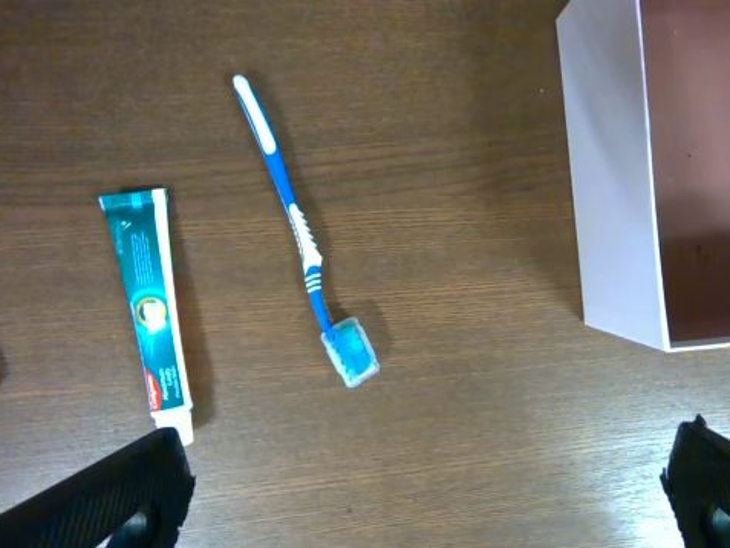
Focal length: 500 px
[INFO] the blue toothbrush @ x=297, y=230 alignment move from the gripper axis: left 76 millimetres / down 28 millimetres
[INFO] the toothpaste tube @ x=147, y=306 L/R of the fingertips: left
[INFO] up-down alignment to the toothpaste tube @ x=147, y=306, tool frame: down 62 millimetres
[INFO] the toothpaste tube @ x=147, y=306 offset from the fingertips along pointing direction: 164 millimetres
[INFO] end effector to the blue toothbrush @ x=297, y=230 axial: 194 millimetres
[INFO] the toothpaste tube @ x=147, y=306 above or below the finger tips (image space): above
